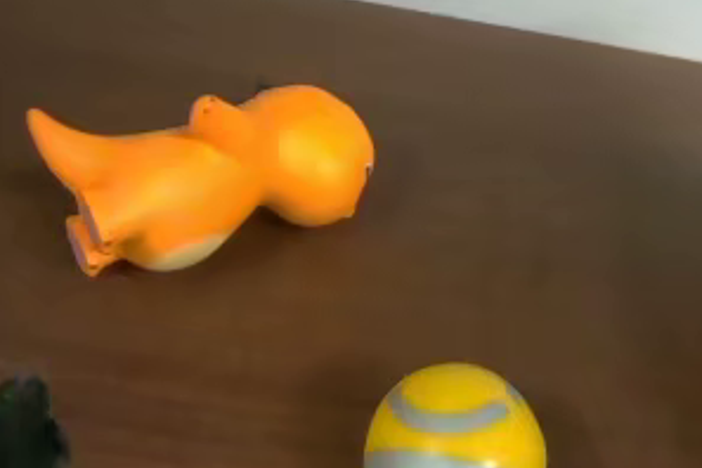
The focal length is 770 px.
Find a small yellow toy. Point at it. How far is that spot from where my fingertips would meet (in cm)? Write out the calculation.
Where the fingertips would meet: pixel (424, 412), depth ≈ 9.5 cm
Small yellow toy: pixel (455, 457), depth ≈ 22.1 cm
Ahead = object depth − fingertip depth = 22.1 − 9.5 = 12.6 cm
Right of the fingertips ≈ 0.8 cm
Down from the fingertips ≈ 5.7 cm
Total distance = √(ahead² + right² + down²) = √(12.6² + 0.8² + 5.7²) = 13.9 cm
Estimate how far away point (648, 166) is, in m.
0.47
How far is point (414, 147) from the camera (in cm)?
45.3
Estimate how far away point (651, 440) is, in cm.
30.1
